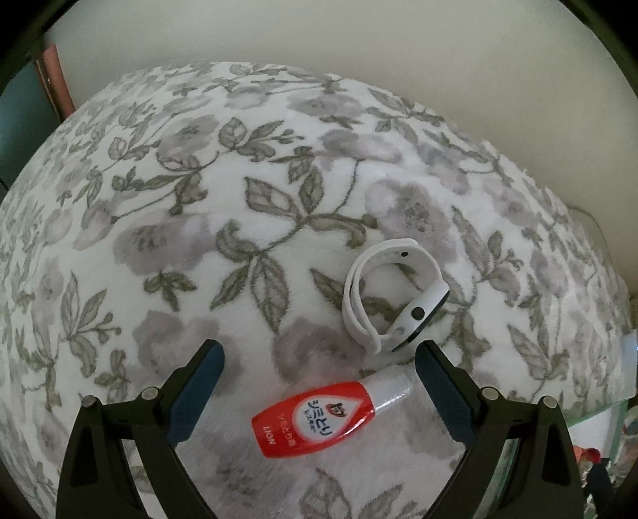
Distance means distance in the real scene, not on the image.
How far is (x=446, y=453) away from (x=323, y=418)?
8.3 cm

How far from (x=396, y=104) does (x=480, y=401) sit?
0.940 feet

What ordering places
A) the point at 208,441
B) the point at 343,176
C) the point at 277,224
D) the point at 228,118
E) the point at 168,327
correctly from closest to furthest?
the point at 208,441 → the point at 168,327 → the point at 277,224 → the point at 343,176 → the point at 228,118

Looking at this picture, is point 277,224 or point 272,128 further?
point 272,128

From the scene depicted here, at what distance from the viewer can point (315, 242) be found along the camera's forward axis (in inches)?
5.51

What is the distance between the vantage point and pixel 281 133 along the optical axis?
180mm

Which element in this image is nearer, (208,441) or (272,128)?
(208,441)

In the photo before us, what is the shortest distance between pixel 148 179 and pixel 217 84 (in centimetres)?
18.0

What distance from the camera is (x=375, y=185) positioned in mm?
162

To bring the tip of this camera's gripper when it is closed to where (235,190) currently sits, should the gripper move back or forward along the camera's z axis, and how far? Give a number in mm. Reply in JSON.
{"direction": "forward", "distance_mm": 22}

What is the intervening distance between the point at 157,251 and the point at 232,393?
97 millimetres

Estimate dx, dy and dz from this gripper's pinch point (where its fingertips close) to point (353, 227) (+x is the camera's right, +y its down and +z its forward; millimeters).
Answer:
(22, -63, 16)

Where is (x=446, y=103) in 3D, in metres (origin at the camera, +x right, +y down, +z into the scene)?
(0.168, -0.222, 0.228)

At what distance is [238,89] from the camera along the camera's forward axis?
0.216 meters

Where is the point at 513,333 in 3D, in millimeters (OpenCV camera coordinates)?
(136, 41, 126)

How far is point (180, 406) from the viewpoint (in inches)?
2.60

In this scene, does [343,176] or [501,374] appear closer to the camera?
[501,374]

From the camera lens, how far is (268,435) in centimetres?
8.4

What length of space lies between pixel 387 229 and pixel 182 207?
13.8 cm

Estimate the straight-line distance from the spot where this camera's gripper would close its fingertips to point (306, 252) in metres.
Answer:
0.048

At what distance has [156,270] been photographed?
4.96 inches

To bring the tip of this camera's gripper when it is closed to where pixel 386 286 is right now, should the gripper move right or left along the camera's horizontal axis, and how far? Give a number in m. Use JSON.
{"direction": "right", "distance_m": 0.039}

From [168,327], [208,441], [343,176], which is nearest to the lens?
[208,441]

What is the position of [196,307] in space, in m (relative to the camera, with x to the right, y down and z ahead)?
(-0.066, 0.018, 0.120)

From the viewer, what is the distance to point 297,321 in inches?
4.82

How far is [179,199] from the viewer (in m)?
0.147

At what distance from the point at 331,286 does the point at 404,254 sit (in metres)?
0.046
